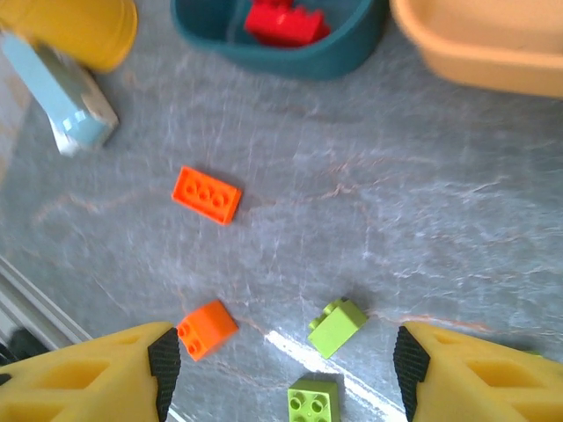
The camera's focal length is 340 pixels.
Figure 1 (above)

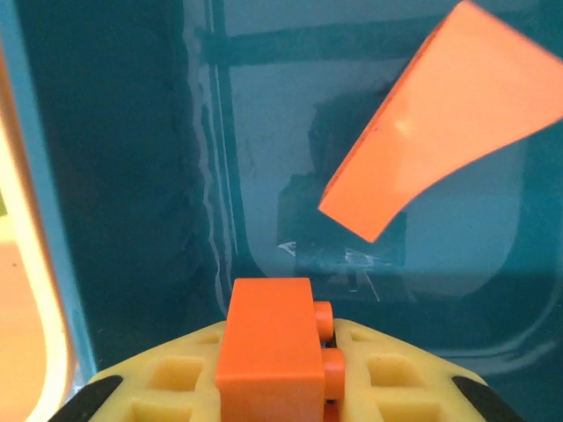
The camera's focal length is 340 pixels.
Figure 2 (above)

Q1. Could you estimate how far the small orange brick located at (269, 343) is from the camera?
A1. 2.6 in.

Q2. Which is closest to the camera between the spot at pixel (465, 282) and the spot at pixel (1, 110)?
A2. Should be the spot at pixel (1, 110).

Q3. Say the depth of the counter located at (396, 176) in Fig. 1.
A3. Close to 9.7 in.

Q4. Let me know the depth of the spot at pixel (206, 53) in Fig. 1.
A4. Looks like 13.0 in.

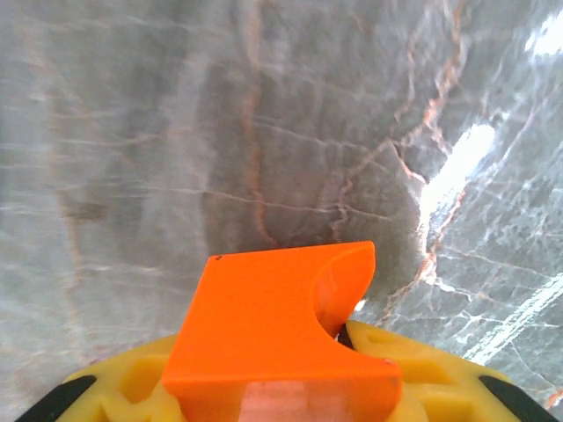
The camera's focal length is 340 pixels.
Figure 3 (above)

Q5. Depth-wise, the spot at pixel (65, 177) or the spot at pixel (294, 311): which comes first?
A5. the spot at pixel (294, 311)

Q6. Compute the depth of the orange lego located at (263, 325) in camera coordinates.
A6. Its depth is about 2.5 in.

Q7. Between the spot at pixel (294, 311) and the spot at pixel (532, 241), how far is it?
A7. 2.4 in

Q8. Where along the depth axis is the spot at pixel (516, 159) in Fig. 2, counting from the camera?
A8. Looks like 4.6 in.

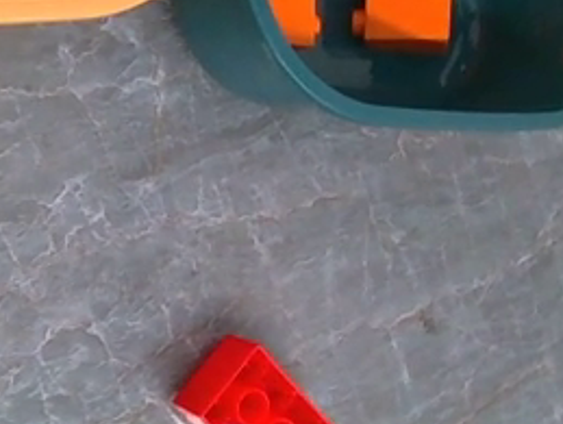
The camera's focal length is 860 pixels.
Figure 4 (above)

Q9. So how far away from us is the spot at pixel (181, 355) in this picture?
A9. 11.7 in from the camera.

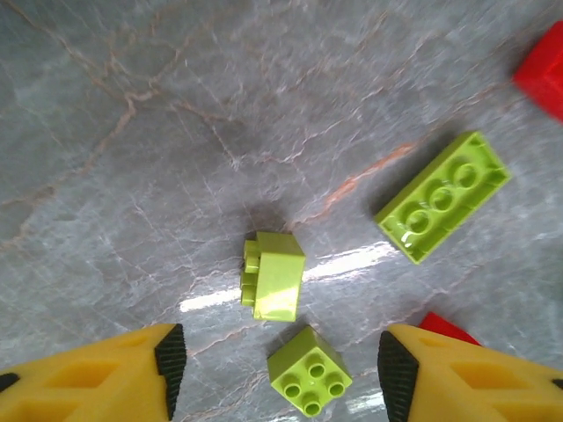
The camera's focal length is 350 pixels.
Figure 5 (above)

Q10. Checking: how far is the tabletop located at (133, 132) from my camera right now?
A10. About 6.1 in from the camera.

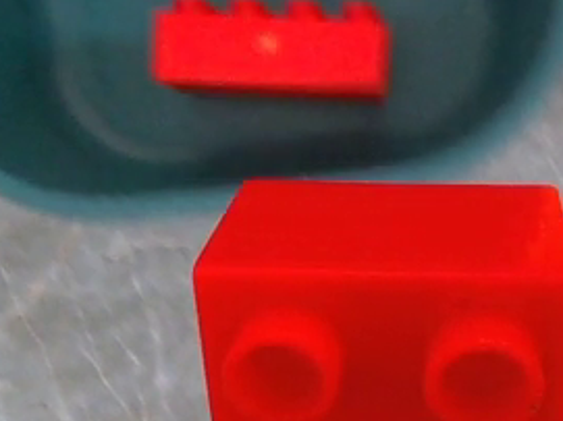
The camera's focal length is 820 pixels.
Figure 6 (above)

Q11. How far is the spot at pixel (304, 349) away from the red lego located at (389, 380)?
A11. Estimated: 0.3 in.

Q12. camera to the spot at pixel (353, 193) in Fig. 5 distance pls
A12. 6.9 in, roughly.

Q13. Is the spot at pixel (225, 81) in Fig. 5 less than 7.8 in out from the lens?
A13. yes

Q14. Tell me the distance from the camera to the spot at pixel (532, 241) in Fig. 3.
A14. 3.2 in from the camera.

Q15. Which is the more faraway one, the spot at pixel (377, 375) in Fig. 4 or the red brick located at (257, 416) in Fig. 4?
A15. The more distant is the spot at pixel (377, 375) in Fig. 4.

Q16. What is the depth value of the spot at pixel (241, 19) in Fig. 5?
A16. Looks like 5.9 in.

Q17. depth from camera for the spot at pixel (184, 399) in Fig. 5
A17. Depth: 7.5 in.

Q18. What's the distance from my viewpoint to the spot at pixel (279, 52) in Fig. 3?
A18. Close to 2.7 in.

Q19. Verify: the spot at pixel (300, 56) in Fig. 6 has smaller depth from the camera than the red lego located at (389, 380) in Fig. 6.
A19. no

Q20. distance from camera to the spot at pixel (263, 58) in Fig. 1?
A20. About 9.1 in from the camera.

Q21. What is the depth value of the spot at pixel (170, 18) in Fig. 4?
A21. 11.4 in.

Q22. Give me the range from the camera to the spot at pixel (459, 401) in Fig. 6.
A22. Roughly 2.6 in from the viewpoint.

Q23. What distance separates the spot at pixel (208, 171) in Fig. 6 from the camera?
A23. Roughly 10.0 in.

